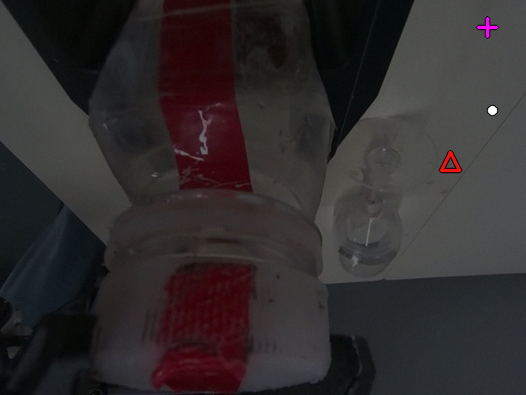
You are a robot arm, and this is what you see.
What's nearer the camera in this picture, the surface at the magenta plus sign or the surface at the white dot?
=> The surface at the magenta plus sign sits closer.
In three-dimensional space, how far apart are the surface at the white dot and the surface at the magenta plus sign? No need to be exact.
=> Around 8cm.
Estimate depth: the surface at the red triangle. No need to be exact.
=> Estimated at 30cm.
